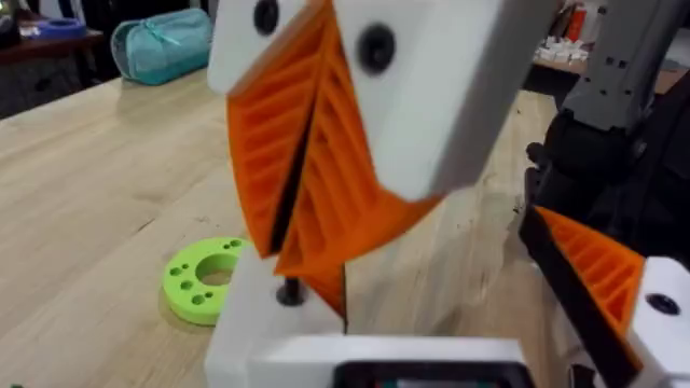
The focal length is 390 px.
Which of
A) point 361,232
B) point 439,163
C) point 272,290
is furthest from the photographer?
point 272,290

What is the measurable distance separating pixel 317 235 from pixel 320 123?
0.037m

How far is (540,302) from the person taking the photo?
36.5 cm

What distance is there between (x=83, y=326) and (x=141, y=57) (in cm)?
48.3

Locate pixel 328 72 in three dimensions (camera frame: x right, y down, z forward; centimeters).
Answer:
(-0.4, -3.6, 11.4)

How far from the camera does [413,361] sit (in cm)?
8.4

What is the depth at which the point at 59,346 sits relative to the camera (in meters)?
0.282

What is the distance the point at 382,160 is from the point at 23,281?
1.183ft

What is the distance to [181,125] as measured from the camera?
1.823 ft

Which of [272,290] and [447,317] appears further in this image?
[447,317]

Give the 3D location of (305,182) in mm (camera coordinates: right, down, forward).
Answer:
(-12, -5, 129)

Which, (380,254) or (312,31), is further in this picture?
(380,254)

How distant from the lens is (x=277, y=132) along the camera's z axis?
13.4cm

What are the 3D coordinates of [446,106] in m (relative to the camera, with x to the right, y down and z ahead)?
(0.023, -0.020, 0.086)

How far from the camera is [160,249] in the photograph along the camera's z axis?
0.366 m

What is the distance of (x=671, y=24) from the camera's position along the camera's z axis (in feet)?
1.121

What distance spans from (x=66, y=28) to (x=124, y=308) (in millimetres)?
1239

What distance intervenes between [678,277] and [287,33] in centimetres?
19.1

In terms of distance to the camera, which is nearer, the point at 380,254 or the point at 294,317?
the point at 294,317

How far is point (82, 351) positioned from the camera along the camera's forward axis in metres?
0.280

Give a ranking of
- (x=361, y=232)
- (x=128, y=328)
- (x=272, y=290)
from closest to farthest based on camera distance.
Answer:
1. (x=361, y=232)
2. (x=272, y=290)
3. (x=128, y=328)

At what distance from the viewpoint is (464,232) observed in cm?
43.7

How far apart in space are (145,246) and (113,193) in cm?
9.6
